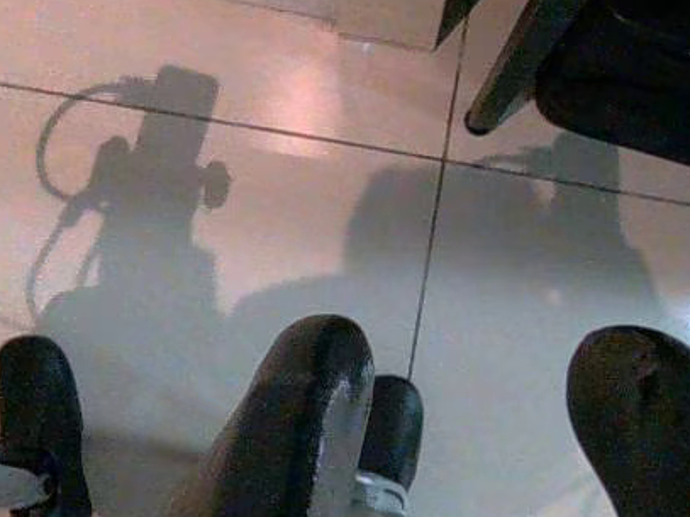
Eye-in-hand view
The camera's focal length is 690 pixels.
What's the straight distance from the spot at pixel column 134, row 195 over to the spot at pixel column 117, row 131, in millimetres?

62 millimetres.

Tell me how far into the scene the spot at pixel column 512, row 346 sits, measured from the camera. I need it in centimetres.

62.6 centimetres.

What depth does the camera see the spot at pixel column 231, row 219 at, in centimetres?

65.7 centimetres.

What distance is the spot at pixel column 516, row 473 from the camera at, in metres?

0.614 metres.

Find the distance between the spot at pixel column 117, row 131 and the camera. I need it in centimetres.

67.2 centimetres.

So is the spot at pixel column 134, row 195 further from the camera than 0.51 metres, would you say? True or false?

True.

